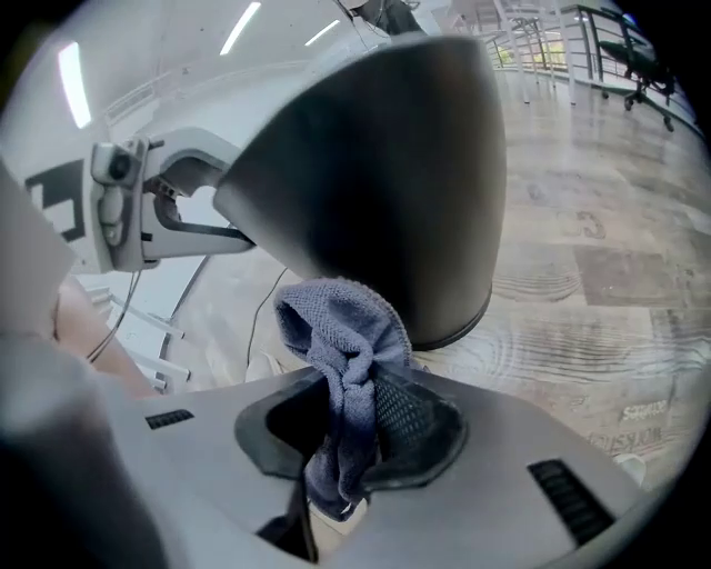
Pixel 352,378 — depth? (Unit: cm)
Roughly 9 cm.

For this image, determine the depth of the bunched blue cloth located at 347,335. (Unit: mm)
89 mm, roughly.

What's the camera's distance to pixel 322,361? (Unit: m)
Pixel 322,361 sits about 0.09 m away.

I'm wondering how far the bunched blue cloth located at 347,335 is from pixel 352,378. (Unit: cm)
I get 3 cm.

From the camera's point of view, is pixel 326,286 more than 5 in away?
no

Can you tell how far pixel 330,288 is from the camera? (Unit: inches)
Close to 4 in.

